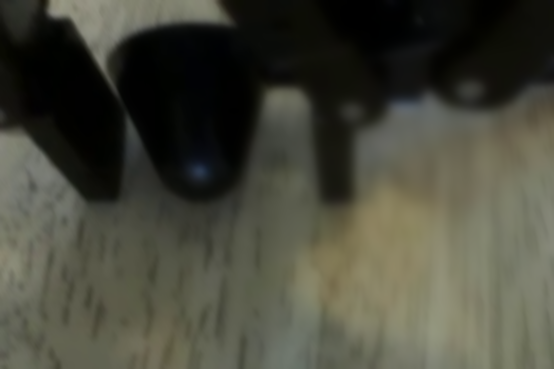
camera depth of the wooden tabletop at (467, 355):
14.6 centimeters
